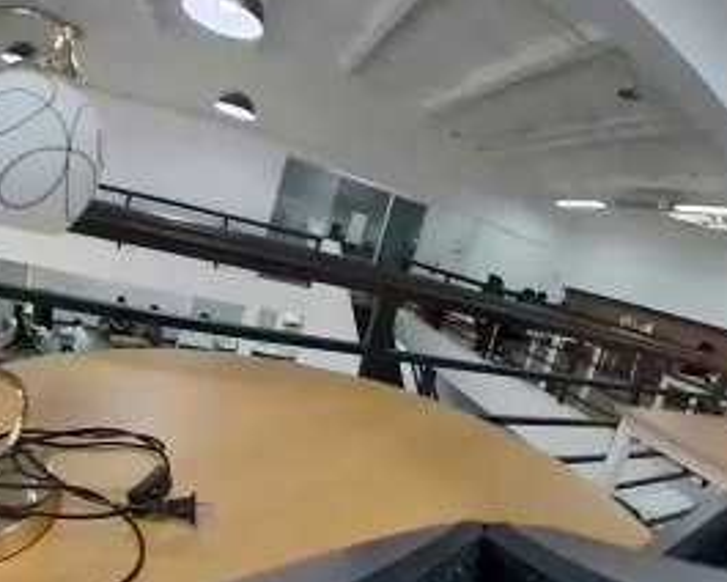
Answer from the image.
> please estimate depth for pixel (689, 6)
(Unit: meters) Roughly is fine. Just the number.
1.2
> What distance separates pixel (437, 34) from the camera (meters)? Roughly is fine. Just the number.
4.2
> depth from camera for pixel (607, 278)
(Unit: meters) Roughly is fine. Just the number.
5.3
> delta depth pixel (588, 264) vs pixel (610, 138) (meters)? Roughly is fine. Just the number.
1.1
